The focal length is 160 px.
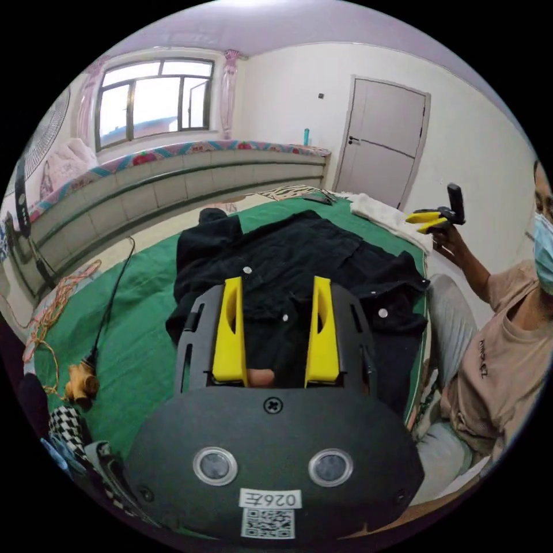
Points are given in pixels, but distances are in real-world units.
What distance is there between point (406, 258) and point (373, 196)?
210.7 centimetres

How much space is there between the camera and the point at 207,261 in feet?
1.166

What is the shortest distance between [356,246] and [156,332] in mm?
570

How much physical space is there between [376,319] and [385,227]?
0.636 metres

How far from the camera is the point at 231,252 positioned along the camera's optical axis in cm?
39.3

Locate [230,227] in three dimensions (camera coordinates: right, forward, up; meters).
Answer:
(-0.134, 0.413, 0.145)

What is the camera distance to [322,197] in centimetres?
86.1

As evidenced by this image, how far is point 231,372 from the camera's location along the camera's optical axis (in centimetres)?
6.2

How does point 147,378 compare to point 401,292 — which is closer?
point 147,378

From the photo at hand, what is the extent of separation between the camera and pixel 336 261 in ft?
1.353

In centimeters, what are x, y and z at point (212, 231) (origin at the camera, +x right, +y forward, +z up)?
(-18.1, 40.6, 13.6)

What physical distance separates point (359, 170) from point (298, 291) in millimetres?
2410

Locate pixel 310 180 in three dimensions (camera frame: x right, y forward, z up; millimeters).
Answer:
(431, 2003, 1420)

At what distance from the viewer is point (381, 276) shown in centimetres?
38.1

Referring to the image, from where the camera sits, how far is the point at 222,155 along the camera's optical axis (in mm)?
929

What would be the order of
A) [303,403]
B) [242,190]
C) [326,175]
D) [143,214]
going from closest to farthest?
[303,403]
[143,214]
[242,190]
[326,175]

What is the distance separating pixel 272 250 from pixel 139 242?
1.565ft

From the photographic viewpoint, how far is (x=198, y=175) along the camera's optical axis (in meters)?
0.901

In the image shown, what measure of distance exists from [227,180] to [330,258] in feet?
3.771

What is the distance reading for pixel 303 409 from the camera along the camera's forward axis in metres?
0.044

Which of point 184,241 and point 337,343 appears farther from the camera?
point 184,241

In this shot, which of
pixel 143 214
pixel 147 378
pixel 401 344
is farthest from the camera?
pixel 143 214

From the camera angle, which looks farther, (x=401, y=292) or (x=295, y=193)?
(x=295, y=193)
